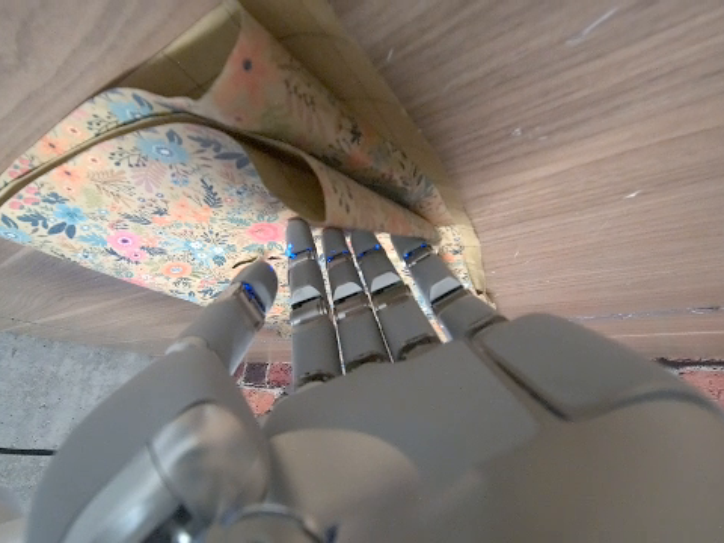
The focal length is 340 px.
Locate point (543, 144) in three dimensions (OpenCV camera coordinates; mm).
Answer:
(55, -36, 115)

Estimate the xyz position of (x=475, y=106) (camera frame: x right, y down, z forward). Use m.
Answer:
(0.031, -0.043, 0.101)

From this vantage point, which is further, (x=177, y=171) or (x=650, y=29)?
(x=177, y=171)

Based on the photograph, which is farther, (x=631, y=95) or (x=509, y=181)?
(x=509, y=181)

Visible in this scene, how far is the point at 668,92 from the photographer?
0.100m

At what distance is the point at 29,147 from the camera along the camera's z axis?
110 millimetres

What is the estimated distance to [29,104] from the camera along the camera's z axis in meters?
0.094

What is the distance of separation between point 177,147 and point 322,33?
0.194ft

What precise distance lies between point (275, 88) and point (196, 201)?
68mm

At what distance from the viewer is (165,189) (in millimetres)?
124

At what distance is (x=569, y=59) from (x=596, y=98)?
1.7 centimetres

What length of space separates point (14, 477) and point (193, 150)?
962mm

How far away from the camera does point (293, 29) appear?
79 millimetres

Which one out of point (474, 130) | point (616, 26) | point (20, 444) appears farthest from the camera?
point (20, 444)

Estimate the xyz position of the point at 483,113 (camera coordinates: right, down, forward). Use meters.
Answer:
(0.034, -0.041, 0.104)

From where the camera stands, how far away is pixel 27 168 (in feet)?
0.379

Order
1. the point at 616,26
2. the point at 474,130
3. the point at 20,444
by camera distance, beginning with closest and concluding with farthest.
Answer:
the point at 616,26
the point at 474,130
the point at 20,444

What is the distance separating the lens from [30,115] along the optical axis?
0.097m

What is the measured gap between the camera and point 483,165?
0.122 meters

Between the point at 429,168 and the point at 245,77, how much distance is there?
0.066 meters

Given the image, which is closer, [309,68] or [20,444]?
[309,68]

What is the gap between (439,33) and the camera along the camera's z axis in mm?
83

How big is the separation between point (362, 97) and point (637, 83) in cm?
6.9
